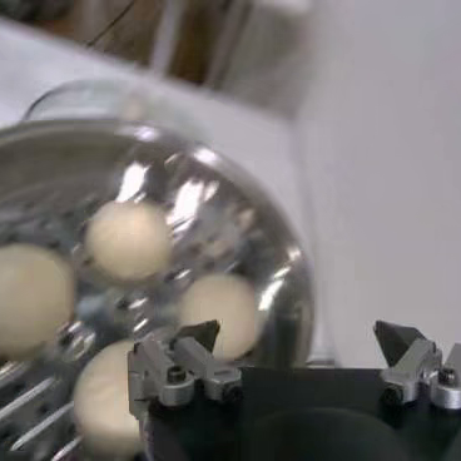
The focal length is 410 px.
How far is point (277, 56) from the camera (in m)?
1.12
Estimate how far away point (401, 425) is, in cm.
13.5
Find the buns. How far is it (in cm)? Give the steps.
Position in the image: (125, 237)
Opposite edges: (85, 241), (172, 241)
Apparent size = 172 − 85 = 87 px
True size ≈ 7.2 cm
Depth = focal length × true size / apparent size = 410 × 7.2 / 87 = 33.9 cm
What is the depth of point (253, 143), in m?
0.80
